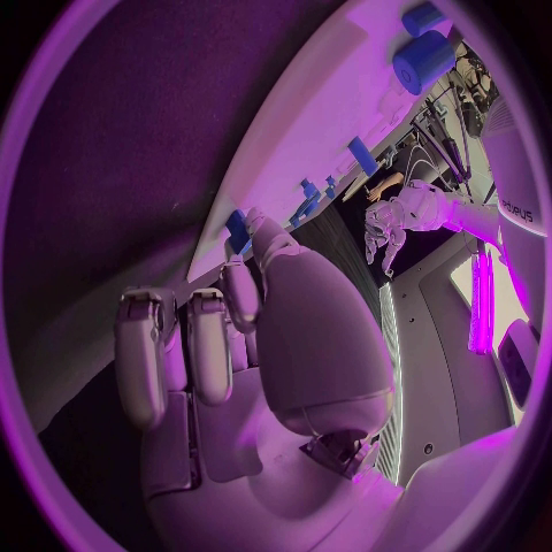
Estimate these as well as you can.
Estimate how far from the lens the spot at x=329, y=151 is. Give it in millimetres. Answer: 128 mm
From this vantage point, how far off is the spot at x=383, y=311? Give it in millimetres. Answer: 2288 mm
Who's farther from the camera here, the spot at x=156, y=261 or the spot at x=169, y=268? Answer: the spot at x=169, y=268
Tell me the distance between the camera and the spot at x=300, y=125. Give it in millimetres. Answer: 71 mm
How much is the distance from the spot at x=300, y=125 to the spot at x=169, y=268? Give it in millimetres. Answer: 143 mm
